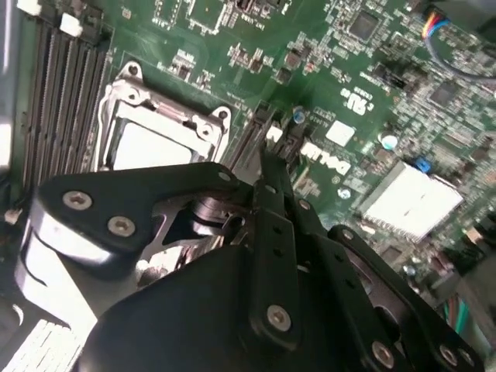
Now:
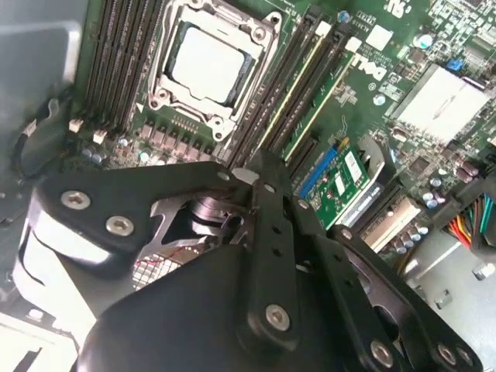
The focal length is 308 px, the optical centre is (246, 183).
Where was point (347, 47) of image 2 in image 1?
[302, 151]
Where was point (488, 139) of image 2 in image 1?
[464, 230]
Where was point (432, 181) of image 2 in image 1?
[405, 268]
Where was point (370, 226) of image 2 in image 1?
hidden
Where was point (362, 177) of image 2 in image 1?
hidden
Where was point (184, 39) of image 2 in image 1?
[123, 134]
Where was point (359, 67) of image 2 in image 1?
[321, 161]
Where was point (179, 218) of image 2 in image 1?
on the gripper
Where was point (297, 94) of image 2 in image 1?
hidden
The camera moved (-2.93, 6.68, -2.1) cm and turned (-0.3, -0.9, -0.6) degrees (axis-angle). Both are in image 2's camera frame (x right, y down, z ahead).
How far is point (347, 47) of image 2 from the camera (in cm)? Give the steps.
In image 1: (302, 151)
Lens distortion: small
Without the rotation = (302, 151) rotated by (0.3, 0.9, 0.6) degrees = (307, 150)
Disparity in y = 150 - 47 = 103 px
Pixels from centre = 150 - 183 = -33 px
Depth = (focal length * move down - pixels from centre * move ahead) / disparity = (308 * 6.68 - (-33) * (-2.1)) / 103 = (2057.44 - 69.3) / 103 = 1988.14 / 103 = 19.3 cm
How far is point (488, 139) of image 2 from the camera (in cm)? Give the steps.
In image 1: (464, 230)
Lens distortion: small
Without the rotation = (464, 230) rotated by (0.3, 0.9, 0.6) degrees = (471, 231)
Disparity in y = 231 - 139 = 92 px
Pixels from centre = 231 - 183 = 48 px
Depth = (focal length * move down - pixels from centre * move ahead) / disparity = (308 * 6.68 - 48 * (-2.1)) / 92 = (2057.44 - (-100.8)) / 92 = 2158.24 / 92 = 23.5 cm
